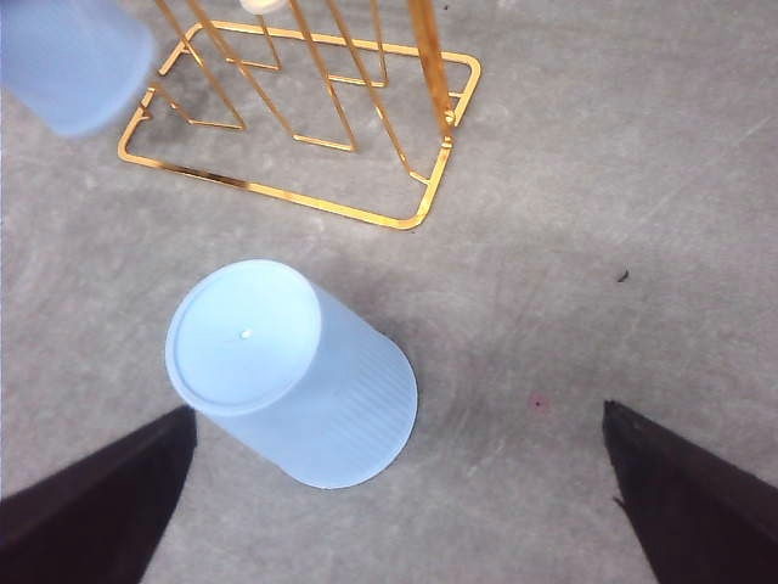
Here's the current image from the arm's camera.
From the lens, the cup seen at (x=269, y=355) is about 18.4 cm away.
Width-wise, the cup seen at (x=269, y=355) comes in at 6.0 cm.
